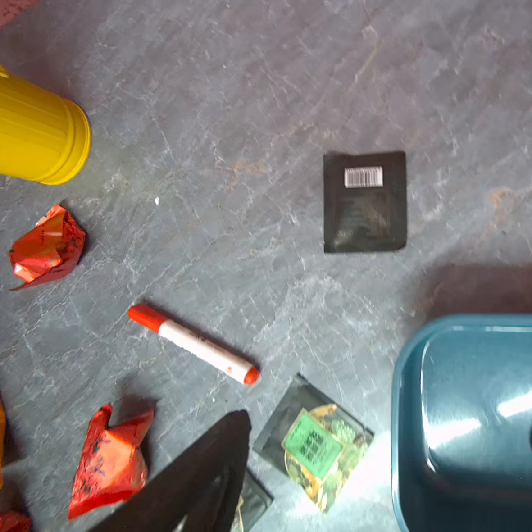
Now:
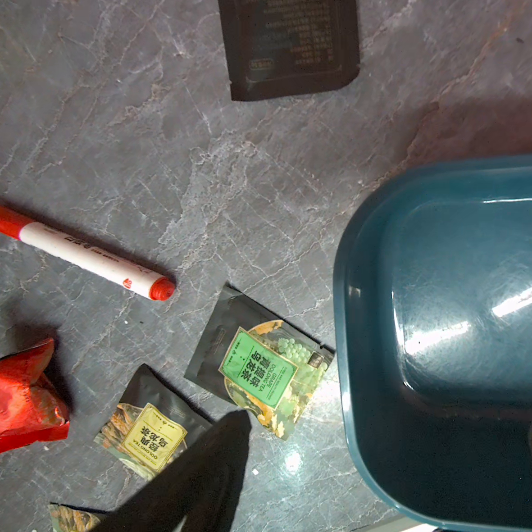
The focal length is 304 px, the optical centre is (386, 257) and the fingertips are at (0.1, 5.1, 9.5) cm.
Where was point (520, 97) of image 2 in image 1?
[506, 265]
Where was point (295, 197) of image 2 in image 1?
[356, 315]
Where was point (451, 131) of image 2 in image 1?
[463, 281]
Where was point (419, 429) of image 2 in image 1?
[440, 504]
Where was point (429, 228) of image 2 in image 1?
[448, 344]
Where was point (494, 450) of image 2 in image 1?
[499, 525]
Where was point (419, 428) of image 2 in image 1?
[440, 503]
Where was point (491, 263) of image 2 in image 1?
[492, 372]
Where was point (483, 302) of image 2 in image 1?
[486, 401]
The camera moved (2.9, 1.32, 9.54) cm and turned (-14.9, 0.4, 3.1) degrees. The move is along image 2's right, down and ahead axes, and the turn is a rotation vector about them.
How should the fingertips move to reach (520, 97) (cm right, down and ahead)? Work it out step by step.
Same point in image 1: (506, 265)
Lens distortion: small, but non-square pixels can throw off triangulation
Depth by eye ≈ 16.8 cm
Right of the camera ≈ 7.5 cm
Down from the camera ≈ -8.2 cm
From the fingertips = (right, down, depth) - fingertips = (7.5, -8.2, 16.8) - (0.1, 5.1, 9.5) = (7.4, -13.3, 7.3) cm
If I closed now, would that point be between the fingertips? no
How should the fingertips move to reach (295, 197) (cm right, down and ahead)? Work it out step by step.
Same point in image 1: (356, 315)
Lens distortion: small
Corrected for the turn = (356, 315) rotated by (14.9, -0.4, -3.1) degrees = (355, 237)
Shift in x = 355 - 295 = 60 px
Pixels from centre = 355 - 386 = -31 px
Depth = (focal length * move right - pixels from centre * move ahead) / shift = (304 * 2.9 - (-31) * 9.54) / 60 = (881.6 - (-295.74)) / 60 = 1177.34 / 60 = 19.6 cm
Right of the camera ≈ -5.9 cm
Down from the camera ≈ -3.6 cm
From the fingertips = (right, down, depth) - fingertips = (-5.9, -3.6, 19.6) - (0.1, 5.1, 9.5) = (-6.0, -8.7, 10.1) cm
If I closed now, would that point be between the fingertips? no
